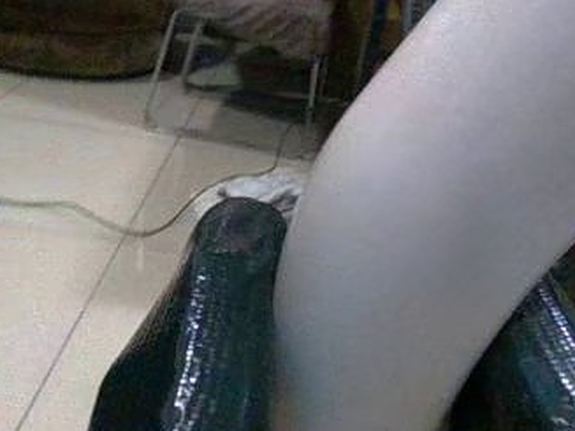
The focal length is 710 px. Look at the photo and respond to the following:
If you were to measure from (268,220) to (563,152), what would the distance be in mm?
29

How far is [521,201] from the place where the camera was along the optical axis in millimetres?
61

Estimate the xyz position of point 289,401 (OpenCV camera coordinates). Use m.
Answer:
(0.000, 0.019, 0.076)

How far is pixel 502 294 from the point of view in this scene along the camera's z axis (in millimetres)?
64

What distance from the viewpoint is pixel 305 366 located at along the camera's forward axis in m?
0.07

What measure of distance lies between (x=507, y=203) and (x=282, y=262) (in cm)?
2.1

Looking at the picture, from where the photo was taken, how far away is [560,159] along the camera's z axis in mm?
60

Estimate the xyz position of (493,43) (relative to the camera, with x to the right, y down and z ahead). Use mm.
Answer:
(17, -14, 56)

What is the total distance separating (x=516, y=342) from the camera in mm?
63

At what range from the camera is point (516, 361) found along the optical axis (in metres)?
0.06

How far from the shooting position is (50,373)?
1.03 metres

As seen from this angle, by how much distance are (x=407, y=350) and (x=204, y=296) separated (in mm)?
20

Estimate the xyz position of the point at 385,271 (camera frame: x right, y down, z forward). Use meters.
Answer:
(0.009, 0.005, 0.065)

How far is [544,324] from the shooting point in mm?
64

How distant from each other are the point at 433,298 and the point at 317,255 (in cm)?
1.1

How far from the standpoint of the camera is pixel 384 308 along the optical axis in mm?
67
